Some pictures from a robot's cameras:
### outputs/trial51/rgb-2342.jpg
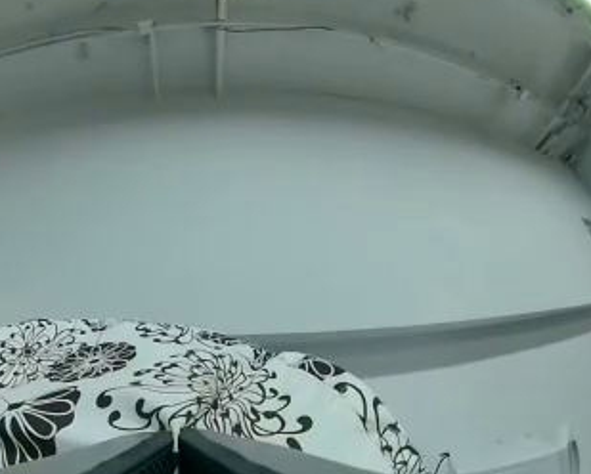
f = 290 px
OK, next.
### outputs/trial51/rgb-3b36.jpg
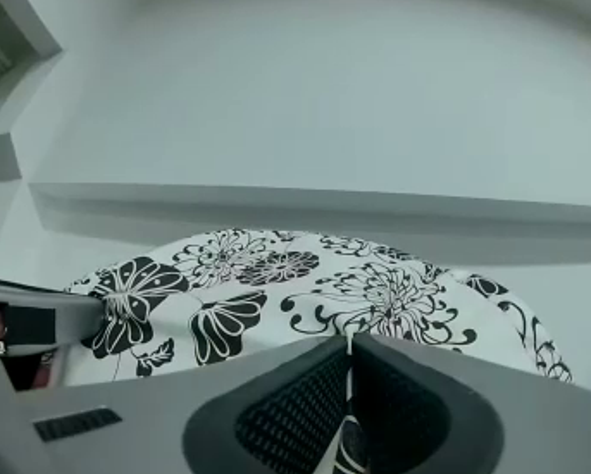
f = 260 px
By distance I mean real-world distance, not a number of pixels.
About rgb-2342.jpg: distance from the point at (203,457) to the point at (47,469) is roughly 48 millimeters
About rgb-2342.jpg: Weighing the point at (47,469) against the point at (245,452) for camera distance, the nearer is the point at (47,469).
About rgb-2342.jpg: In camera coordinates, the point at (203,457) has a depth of 70 millimeters.
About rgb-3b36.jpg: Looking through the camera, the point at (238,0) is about 378 millimeters away.
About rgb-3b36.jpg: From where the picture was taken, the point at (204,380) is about 77 millimeters away.
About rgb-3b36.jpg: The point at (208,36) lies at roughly 392 millimeters from the camera.
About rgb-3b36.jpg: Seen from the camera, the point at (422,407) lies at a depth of 63 millimeters.
